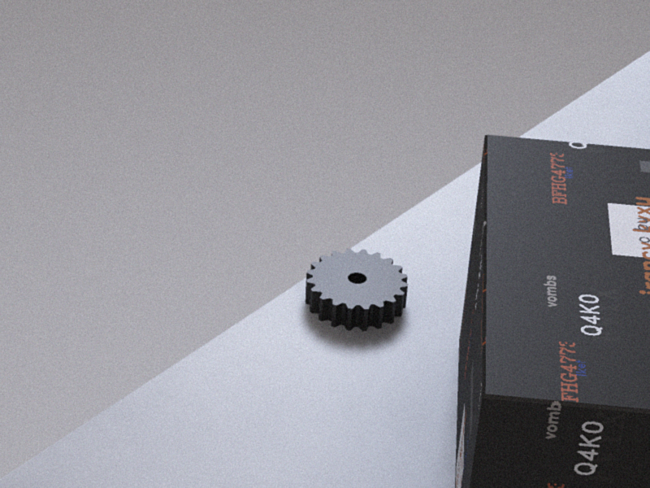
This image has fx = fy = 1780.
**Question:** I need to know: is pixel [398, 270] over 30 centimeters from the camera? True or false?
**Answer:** true

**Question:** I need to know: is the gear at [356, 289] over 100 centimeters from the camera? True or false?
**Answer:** false

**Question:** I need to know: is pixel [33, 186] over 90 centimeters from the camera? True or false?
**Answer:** true

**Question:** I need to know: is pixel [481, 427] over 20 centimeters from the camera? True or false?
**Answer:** true

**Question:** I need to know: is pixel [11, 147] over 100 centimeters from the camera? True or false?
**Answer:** true

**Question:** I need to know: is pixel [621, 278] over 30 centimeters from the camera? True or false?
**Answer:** true

